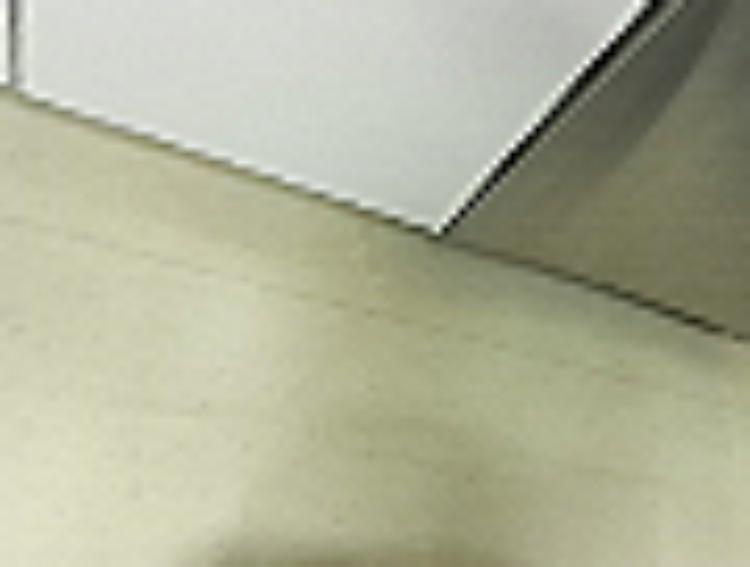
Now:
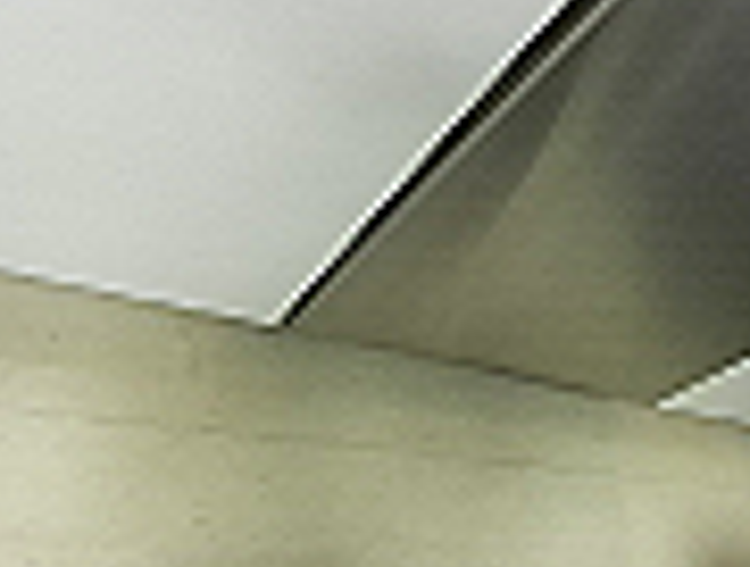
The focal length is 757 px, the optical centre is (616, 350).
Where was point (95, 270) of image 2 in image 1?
[308, 171]
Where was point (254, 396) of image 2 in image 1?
[417, 291]
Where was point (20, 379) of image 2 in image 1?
[248, 256]
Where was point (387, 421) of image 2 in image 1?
[523, 326]
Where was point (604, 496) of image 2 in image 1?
[709, 419]
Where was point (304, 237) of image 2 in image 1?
[469, 151]
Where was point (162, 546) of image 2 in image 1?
[342, 400]
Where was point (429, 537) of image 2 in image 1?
[550, 429]
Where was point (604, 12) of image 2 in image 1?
out of view
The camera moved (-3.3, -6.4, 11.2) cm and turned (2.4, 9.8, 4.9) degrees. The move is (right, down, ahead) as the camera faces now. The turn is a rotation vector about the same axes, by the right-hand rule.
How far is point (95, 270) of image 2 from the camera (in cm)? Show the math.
Match in image 1: (308, 171)
Lens distortion: small
Corrected for the turn = (308, 171) rotated by (-2.4, -9.8, -4.9) degrees = (133, 224)
Parallax in y = 224 − 270 = -46 px
Pixels from centre = 224 − 350 = -126 px
Depth = (focal length × move down − pixels from centre × move ahead) / parallax = (757 × (-6.4) − (-126) × 11.2) / (-46) = (-4844.8 − (-1411.2)) / (-46) = -3433.6 / (-46) = 74.6 cm
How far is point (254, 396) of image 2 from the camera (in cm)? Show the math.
Match in image 1: (417, 291)
Lens distortion: small
Corrected for the turn = (417, 291) rotated by (-2.4, -9.8, -4.9) degrees = (268, 344)
Parallax in y = 344 − 396 = -52 px
Pixels from centre = 344 − 350 = -6 px
Depth = (focal length × move down − pixels from centre × move ahead) / parallax = (757 × (-6.4) − (-6) × 11.2) / (-52) = (-4844.8 − (-67.2)) / (-52) = -4777.6 / (-52) = 91.9 cm
